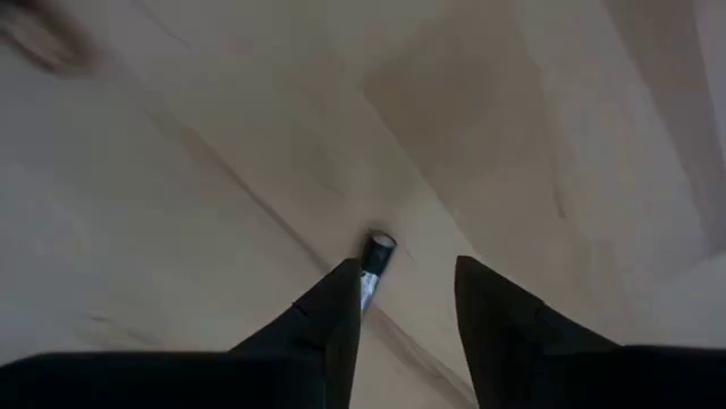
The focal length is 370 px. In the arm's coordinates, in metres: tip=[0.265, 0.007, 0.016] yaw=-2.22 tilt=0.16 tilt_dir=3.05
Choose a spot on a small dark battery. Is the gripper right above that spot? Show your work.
Small dark battery: pixel (373, 256)
Where the gripper would land: (389, 225)
Gap right in the image ≈ -0.006 m
Gap up in the image ≈ -0.011 m
Image right, in the arm's axes = (cos(yaw), sin(yaw)) = (cos(-2.22), sin(-2.22)) = (-0.605, -0.797)
Image up, in the arm's axes = (-sin(yaw), cos(yaw)) = (0.797, -0.605)
Move = gap right × image right + gap up × image up = -0.006 × (-0.605, -0.797) + (-0.011) × (0.797, -0.605) = (-0.005, 0.011) m
New position = tip + move = (0.265, 0.007) + (-0.005, 0.011) = (0.260, 0.018) m
Distance to move = √((-0.005)² + 0.011²) = 0.012 m
Lined up (within 0.02 m)? 0.012 < 0.02, so yes
